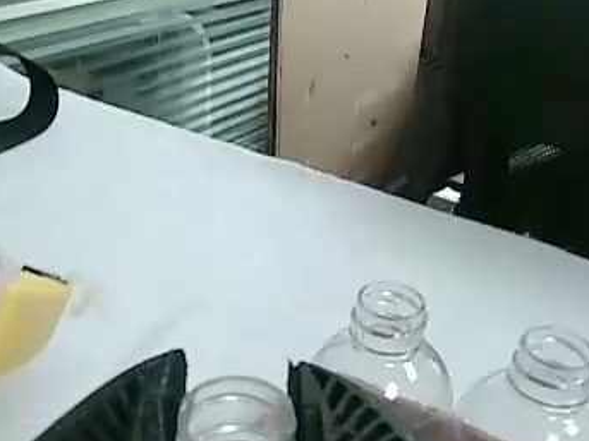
**What is the depth value of the spot at pixel column 131, row 155 (centimetres)?**
The depth of the spot at pixel column 131, row 155 is 50.6 cm.

**Which one's further back, the spot at pixel column 134, row 157 or the spot at pixel column 297, row 71?**
Given the spot at pixel column 134, row 157 and the spot at pixel column 297, row 71, the farther one from the lens is the spot at pixel column 297, row 71.

**What is the true 3D distance from the spot at pixel column 134, row 157 to the spot at pixel column 297, row 71 (centimetres)?**
The spot at pixel column 134, row 157 and the spot at pixel column 297, row 71 sit about 62.0 cm from each other.

**Give me the direct distance from the spot at pixel column 131, row 60 to the spot at pixel column 155, row 90. I need it in centimetres.**
The real-world distance between the spot at pixel column 131, row 60 and the spot at pixel column 155, row 90 is approximately 5.4 cm.

**How far is the spot at pixel column 346, row 205 from the spot at pixel column 588, row 114 (centimetres)?**
The real-world distance between the spot at pixel column 346, row 205 and the spot at pixel column 588, row 114 is approximately 22.0 cm.

**Find the distance between the spot at pixel column 588, row 114 and the camera. I need it in centimetres.**
Relative to the camera, the spot at pixel column 588, row 114 sits at a depth of 57.0 cm.

**which is nearer, the spot at pixel column 131, row 60 or the spot at pixel column 346, row 205**
Of the spot at pixel column 131, row 60 and the spot at pixel column 346, row 205, the shallower in depth is the spot at pixel column 346, row 205.

**depth from camera for the spot at pixel column 155, row 90
I need it in centimetres.**
Relative to the camera, the spot at pixel column 155, row 90 sits at a depth of 101.2 cm.

